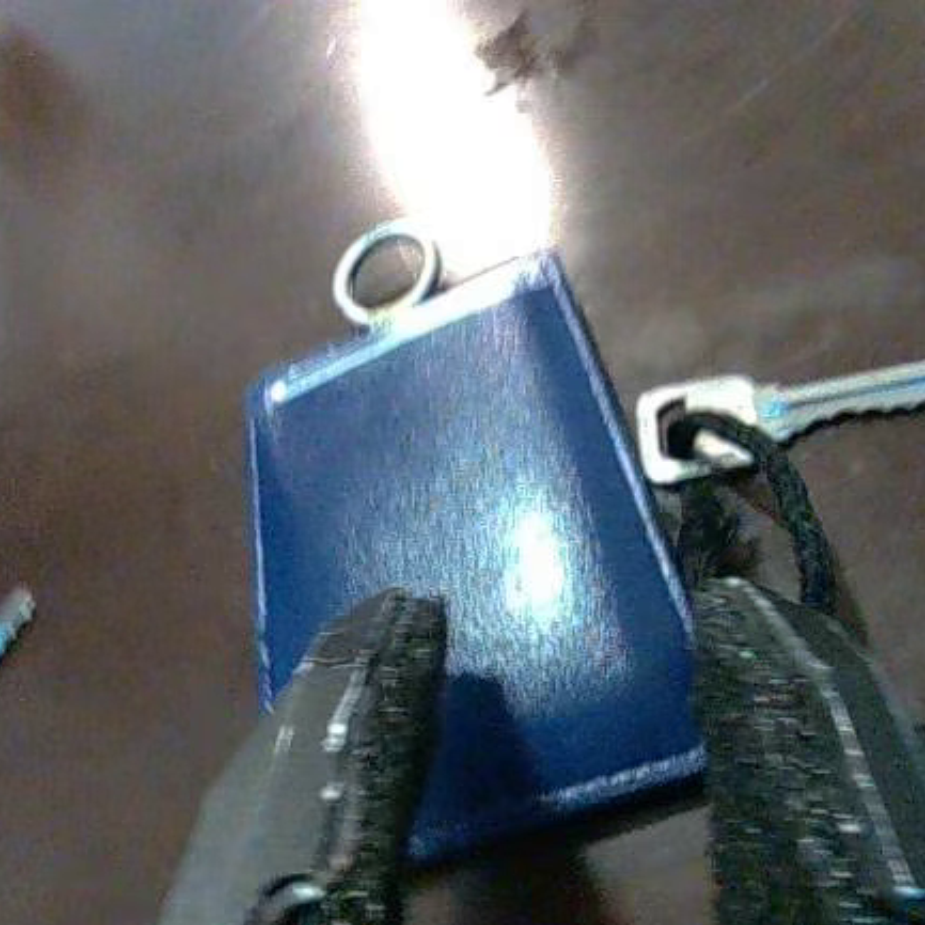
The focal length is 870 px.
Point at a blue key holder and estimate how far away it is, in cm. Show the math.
Position in the image: (447, 458)
Endpoints: (258, 640), (649, 502)
Apparent span = √((649 - 258)² + (640 - 502)²) = 415 px
Physical span ≈ 6.8 cm
Distance = focal length · physical span / apparent span = 870 · 6.8 / 415 = 14.3 cm
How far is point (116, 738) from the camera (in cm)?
15.3
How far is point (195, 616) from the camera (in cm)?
15.9
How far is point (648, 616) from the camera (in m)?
0.121
